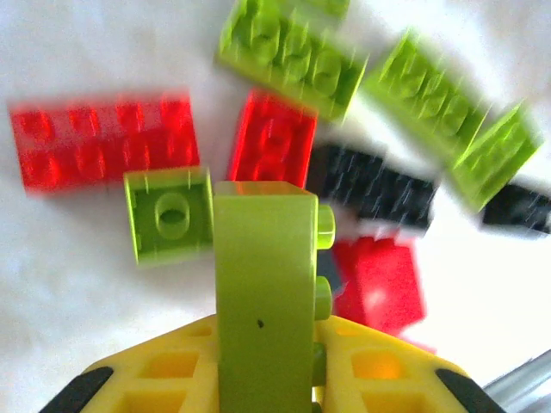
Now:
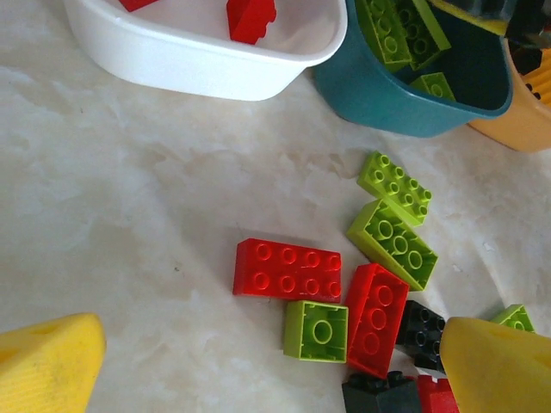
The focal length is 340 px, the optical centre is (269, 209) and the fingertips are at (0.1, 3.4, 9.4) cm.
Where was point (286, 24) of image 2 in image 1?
out of view
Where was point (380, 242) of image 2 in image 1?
[261, 62]
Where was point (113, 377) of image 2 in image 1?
out of view
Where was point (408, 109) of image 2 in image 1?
out of view
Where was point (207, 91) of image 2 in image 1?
out of view
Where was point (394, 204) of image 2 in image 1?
out of view
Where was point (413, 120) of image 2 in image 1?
out of view
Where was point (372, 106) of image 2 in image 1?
out of view
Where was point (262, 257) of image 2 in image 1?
[34, 134]
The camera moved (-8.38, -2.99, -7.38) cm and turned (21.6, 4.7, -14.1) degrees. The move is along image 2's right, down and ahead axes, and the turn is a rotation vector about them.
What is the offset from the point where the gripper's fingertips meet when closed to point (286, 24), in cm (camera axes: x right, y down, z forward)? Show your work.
Match in image 1: out of view, so can't triangulate
Depth ≈ 25.9 cm
Right of the camera = (x - centre x) · depth / focal length = (286 - 269) · 25.9 / 340 = 1.3 cm
Down from the camera = (y - centre y) · depth / focal length = (24 - 209) · 25.9 / 340 = -14.1 cm
Offset = (right, down, depth) - fingertips = (1.3, -14.1, 25.9) - (0.1, 3.4, 9.4) = (1.2, -17.5, 16.5) cm
Between the fingers? no
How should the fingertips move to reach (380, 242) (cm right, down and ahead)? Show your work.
Match in image 1: (261, 62)
Lens distortion: small
Corrected for the turn = (261, 62) rotated by (-21.6, -4.7, 14.1) degrees = (253, 196)
Shift in x = 253 - 380 = -127 px
Pixels from centre = 253 - 269 = -16 px
Depth = (focal length · move right - pixels from centre · move ahead) / shift = (340 · (-8.38) - (-16) · (-7.38)) / (-127) = (-2849.2 - 118.08) / (-127) = -2967.28 / (-127) = 23.4 cm
Right of the camera = (x - centre x) · depth / focal length = (380 - 269) · 23.4 / 340 = 7.6 cm
Down from the camera = (y - centre y) · depth / focal length = (242 - 209) · 23.4 / 340 = 2.3 cm
Offset = (right, down, depth) - fingertips = (7.6, 2.3, 23.4) - (0.1, 3.4, 9.4) = (7.5, -1.1, 14.0) cm
Between the fingers? no
